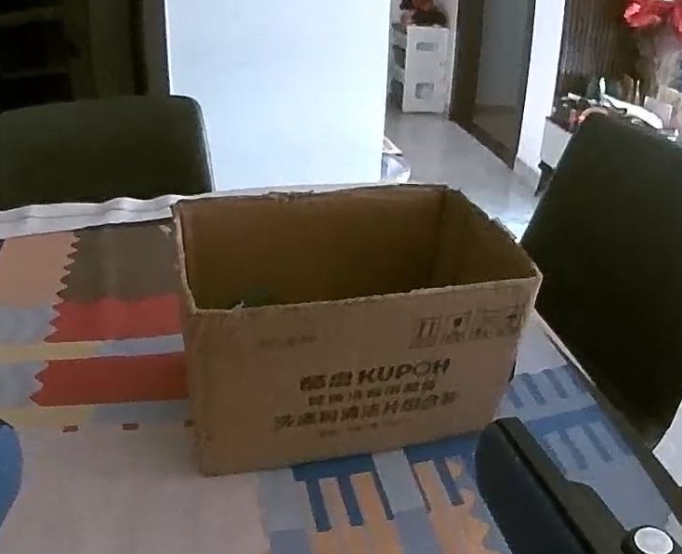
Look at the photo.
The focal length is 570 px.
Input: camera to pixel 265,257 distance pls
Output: 462 mm.
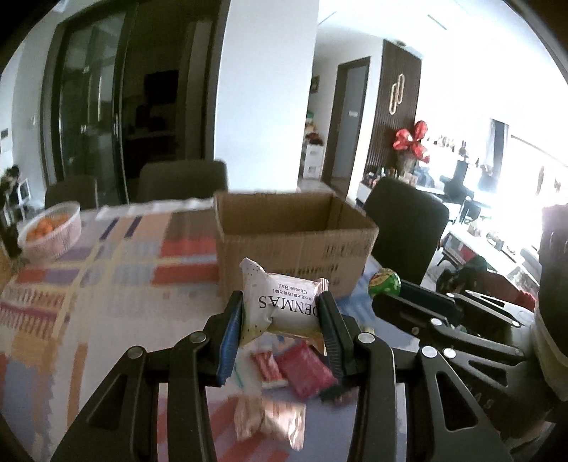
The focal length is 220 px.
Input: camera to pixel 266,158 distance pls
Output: 1418 mm.
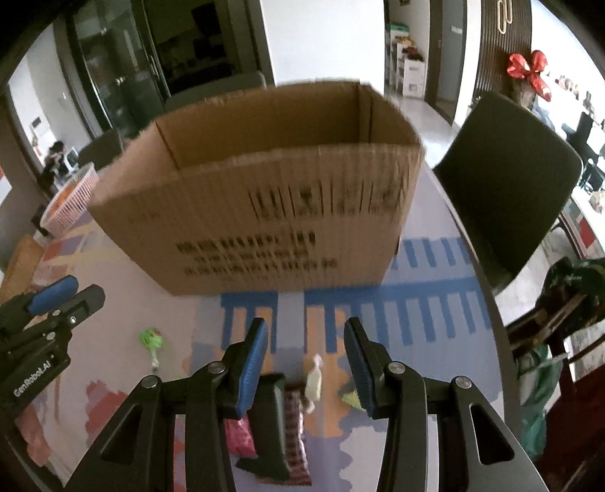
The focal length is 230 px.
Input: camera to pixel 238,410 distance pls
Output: 62 mm.
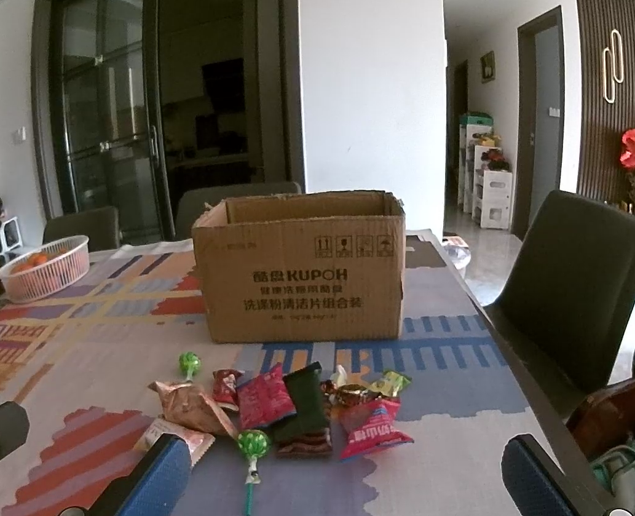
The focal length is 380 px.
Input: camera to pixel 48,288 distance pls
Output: 687 mm.
